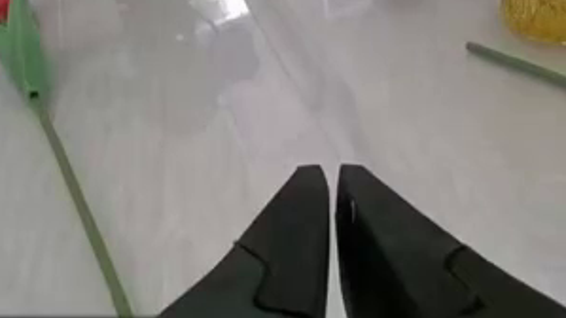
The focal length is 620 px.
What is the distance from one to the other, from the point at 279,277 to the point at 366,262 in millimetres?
18

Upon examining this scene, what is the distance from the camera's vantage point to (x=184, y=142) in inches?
11.39

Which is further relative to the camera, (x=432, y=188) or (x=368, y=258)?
(x=432, y=188)

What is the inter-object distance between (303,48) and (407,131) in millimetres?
88

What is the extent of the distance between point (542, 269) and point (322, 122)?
4.44 inches

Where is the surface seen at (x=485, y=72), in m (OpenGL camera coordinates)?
(0.095, 0.041, -0.284)

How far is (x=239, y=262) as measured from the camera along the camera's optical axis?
7.1 cm

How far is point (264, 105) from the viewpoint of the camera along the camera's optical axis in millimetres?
298

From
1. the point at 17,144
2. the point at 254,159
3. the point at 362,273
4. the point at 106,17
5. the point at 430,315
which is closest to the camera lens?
the point at 430,315

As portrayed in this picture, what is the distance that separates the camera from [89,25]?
15.41 inches

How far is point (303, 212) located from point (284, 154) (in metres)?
0.187

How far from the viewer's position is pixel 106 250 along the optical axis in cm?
25.0

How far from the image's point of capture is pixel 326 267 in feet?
0.234

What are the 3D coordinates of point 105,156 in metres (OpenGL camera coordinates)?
(-0.086, 0.002, -0.294)

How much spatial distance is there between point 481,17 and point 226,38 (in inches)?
5.57

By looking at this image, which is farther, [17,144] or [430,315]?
[17,144]

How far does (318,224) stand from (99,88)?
281mm

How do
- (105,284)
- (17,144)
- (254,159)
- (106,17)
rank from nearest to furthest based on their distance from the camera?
1. (105,284)
2. (254,159)
3. (17,144)
4. (106,17)

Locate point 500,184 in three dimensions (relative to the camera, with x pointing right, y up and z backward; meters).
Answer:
(0.083, -0.009, -0.236)

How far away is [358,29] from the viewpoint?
12.98 inches

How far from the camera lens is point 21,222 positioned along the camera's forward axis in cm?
27.1

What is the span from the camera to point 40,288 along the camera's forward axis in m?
0.243

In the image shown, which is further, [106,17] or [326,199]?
[106,17]
